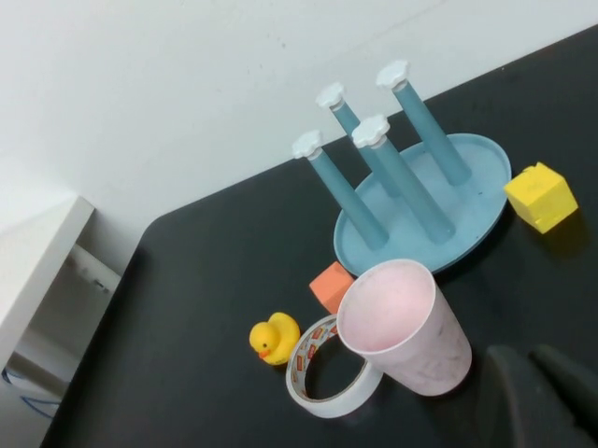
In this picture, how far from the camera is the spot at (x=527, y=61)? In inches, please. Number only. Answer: 19.5
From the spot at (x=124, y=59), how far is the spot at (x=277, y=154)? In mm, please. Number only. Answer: 209
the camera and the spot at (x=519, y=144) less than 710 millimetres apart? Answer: Yes.
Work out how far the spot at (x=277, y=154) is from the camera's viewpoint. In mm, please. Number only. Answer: 703
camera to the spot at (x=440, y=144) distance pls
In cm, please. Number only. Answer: 42.5
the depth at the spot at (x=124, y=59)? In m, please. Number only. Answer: 0.661
